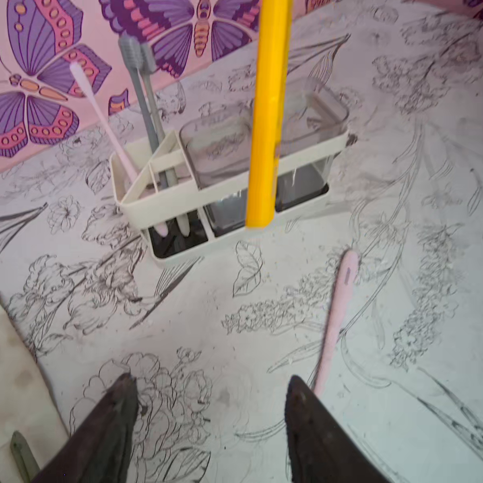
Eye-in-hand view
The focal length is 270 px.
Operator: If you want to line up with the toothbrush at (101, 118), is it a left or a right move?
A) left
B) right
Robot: A)
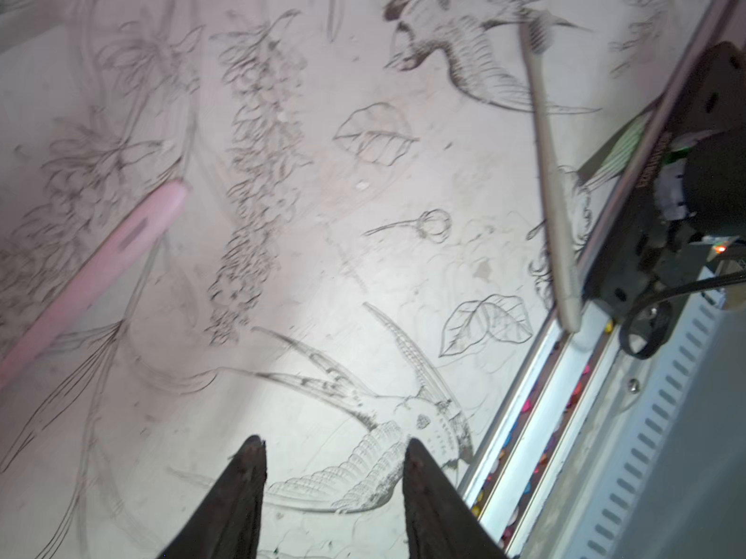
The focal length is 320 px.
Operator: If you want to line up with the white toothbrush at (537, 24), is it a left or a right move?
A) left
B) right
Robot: B)
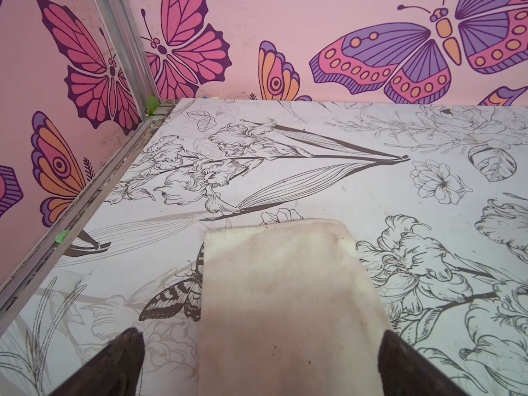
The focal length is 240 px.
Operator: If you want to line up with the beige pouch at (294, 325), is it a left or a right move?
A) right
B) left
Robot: A)
